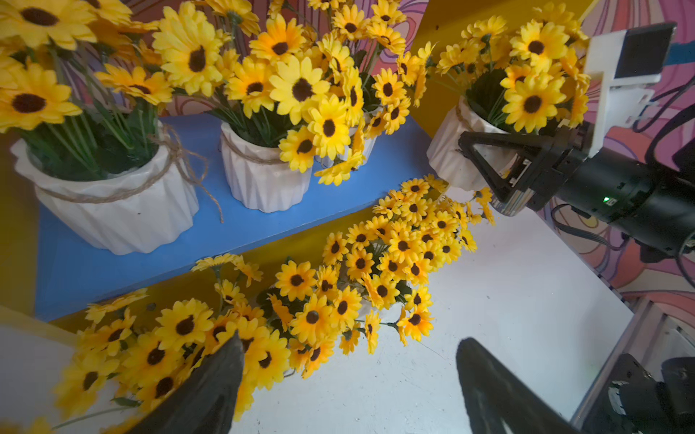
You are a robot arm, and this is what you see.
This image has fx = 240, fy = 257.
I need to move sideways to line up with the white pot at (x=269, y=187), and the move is eight centimetres left.
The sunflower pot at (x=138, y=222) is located nineteen centimetres from the end effector's fingertips.
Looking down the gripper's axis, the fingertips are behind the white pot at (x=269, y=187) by sixteen centimetres.
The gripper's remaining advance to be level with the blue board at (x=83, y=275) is nine centimetres.
